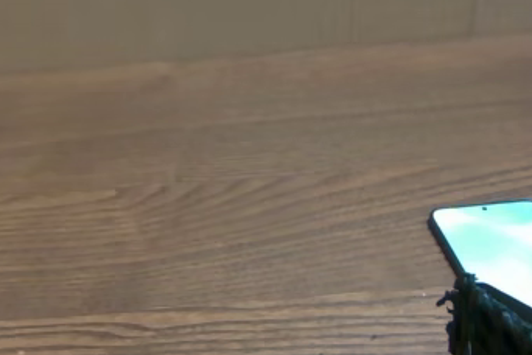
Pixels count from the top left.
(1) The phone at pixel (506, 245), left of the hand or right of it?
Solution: The phone at pixel (506, 245)? right.
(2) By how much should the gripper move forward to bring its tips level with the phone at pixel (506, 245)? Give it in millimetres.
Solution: Approximately 173 millimetres.
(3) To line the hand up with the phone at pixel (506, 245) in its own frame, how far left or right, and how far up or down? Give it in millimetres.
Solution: Go 178 millimetres to the right and 129 millimetres down.
